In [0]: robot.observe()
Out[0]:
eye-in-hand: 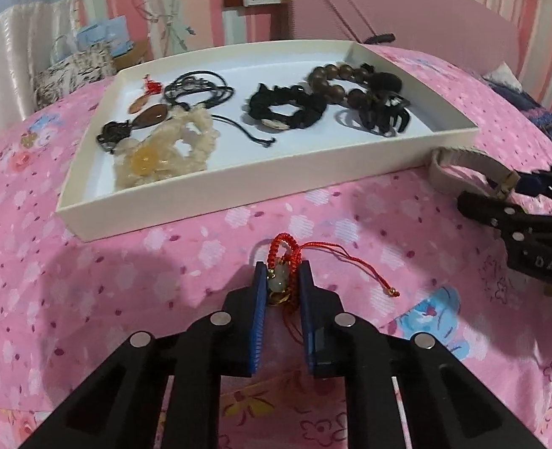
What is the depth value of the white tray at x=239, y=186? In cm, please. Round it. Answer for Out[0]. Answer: 14 cm.
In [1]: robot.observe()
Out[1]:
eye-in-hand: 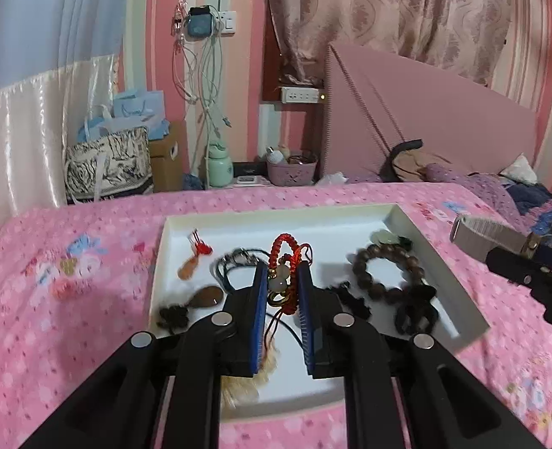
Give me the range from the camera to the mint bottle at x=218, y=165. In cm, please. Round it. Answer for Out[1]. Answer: 96 cm.
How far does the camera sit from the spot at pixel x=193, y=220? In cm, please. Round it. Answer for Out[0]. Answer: 15 cm.
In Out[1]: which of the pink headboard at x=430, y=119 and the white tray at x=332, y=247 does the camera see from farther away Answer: The pink headboard.
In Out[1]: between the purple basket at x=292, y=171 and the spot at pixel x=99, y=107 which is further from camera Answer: The purple basket at x=292, y=171.
